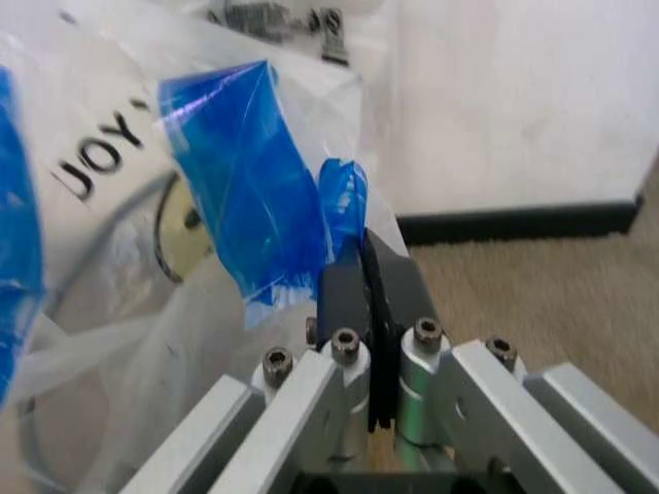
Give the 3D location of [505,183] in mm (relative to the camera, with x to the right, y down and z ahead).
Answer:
(271, -72, 501)

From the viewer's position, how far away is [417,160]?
490mm

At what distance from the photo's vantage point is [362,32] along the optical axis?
325 mm

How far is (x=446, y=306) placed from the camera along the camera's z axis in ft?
1.666

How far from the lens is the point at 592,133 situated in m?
0.449

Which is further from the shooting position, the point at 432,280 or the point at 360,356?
the point at 432,280

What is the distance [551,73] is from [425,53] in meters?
0.159

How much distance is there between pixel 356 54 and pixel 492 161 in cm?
26.0

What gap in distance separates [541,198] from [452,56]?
0.781 ft

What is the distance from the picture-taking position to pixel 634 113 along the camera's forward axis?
431mm

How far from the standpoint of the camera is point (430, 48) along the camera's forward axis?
404mm

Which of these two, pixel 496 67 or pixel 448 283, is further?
pixel 448 283

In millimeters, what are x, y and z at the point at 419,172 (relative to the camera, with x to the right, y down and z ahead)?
(142, -84, 501)

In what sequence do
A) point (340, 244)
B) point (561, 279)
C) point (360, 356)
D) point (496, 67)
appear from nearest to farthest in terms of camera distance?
point (360, 356)
point (340, 244)
point (496, 67)
point (561, 279)

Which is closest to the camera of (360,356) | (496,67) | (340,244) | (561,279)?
(360,356)

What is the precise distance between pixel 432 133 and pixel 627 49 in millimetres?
227

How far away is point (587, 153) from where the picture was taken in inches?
18.34

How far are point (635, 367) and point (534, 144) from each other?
9.79 inches

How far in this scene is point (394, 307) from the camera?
0.100 metres

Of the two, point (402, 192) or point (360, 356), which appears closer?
point (360, 356)

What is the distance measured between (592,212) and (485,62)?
0.276 meters

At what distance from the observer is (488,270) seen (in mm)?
529

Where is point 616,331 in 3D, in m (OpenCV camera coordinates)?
(0.395, 0.086, 0.446)
